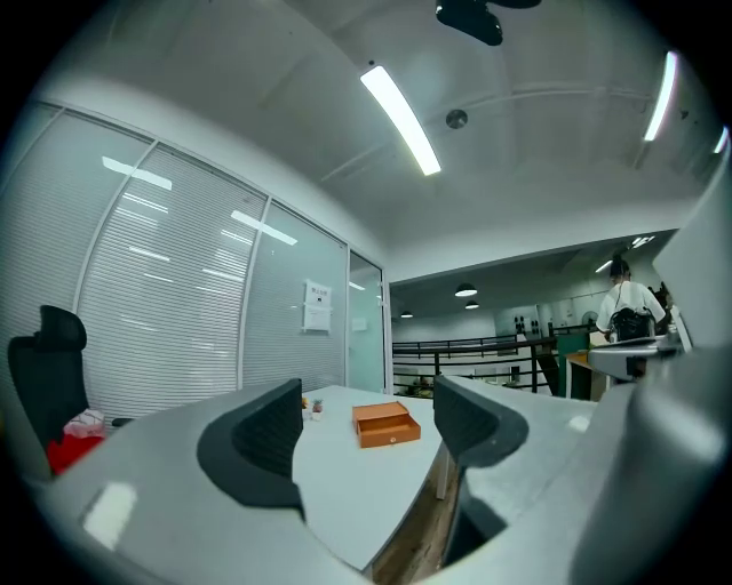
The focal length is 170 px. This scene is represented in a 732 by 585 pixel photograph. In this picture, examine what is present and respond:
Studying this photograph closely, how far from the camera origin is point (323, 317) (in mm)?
1662

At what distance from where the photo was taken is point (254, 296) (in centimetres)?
115.1

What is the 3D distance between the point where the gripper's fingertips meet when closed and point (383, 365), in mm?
2598

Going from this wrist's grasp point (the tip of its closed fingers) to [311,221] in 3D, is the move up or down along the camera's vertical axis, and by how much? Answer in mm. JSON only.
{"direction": "up", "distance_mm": 840}

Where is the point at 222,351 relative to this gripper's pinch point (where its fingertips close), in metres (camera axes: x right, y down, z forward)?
(-0.951, 0.305, 0.792)

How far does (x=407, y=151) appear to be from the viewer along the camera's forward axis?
1.914 m

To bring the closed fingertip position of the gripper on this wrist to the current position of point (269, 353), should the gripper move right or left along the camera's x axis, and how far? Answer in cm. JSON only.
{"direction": "left", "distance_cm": 75.4}

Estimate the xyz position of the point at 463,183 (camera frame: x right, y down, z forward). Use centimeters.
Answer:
(164.2, -193.8, 241.9)

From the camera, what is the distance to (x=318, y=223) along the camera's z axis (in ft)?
5.695

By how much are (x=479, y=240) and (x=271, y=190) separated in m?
2.676

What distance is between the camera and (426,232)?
2.734 m

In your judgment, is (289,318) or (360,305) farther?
(360,305)

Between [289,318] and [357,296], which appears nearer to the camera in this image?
[289,318]

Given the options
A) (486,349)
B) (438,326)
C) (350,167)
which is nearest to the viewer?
(350,167)

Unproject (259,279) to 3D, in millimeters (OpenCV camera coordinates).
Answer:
(-831, -131, 1195)

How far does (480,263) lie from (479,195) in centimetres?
116.1

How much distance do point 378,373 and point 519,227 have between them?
2982 millimetres

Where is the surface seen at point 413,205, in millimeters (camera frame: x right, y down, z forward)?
(844, -1688, 2912)

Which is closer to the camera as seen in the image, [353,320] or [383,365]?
[353,320]

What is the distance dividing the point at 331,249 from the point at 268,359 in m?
1.291

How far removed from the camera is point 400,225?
3.032 metres

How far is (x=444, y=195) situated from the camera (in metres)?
2.593

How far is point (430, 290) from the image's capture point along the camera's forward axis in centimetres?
553.0

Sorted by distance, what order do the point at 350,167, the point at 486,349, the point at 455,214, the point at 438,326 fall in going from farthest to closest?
the point at 438,326, the point at 455,214, the point at 486,349, the point at 350,167

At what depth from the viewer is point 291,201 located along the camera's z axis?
1494 millimetres

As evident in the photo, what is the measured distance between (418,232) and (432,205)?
57.1 centimetres

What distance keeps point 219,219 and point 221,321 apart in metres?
0.724
